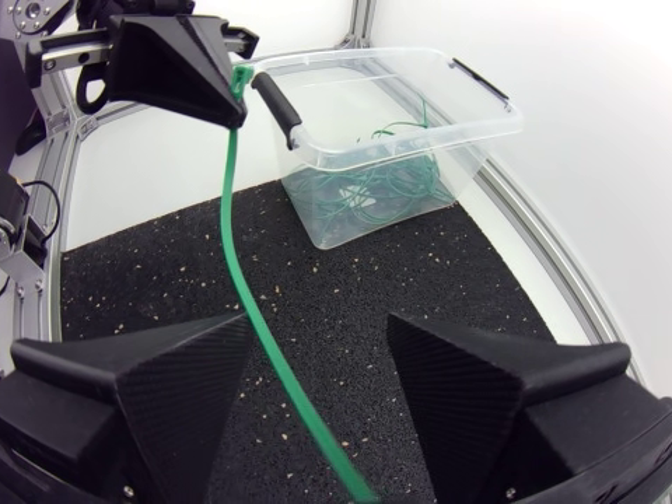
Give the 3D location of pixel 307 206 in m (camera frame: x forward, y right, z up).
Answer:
(0.336, -0.030, 0.048)

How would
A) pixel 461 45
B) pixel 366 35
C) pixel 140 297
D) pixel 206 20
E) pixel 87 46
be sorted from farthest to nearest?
pixel 366 35, pixel 461 45, pixel 140 297, pixel 206 20, pixel 87 46

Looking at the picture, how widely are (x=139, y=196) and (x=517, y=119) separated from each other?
0.523 meters

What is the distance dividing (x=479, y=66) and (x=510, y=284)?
1.210ft

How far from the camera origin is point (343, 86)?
37.2cm

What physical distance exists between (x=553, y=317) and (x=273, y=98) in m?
0.460

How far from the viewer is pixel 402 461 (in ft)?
0.873

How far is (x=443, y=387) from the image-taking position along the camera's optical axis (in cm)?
7.6

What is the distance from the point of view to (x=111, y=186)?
41.9cm

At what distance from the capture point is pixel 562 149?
0.372 metres

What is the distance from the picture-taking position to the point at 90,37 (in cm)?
9.9

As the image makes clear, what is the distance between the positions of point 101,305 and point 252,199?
0.820ft

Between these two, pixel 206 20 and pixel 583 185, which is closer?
pixel 206 20

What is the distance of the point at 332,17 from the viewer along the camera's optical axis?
612mm

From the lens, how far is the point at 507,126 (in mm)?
293

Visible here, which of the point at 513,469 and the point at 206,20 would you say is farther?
the point at 206,20

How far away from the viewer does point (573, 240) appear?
0.405m

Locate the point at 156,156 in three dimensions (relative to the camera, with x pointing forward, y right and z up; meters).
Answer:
(0.465, -0.307, 0.162)

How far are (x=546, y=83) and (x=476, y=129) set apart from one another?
22.7 cm

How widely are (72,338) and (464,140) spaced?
494 mm

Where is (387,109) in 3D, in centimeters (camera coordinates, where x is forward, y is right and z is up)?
(43.5, 7.7, 21.0)

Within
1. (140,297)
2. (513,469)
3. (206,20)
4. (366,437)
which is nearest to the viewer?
(513,469)

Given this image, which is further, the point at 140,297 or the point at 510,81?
the point at 510,81
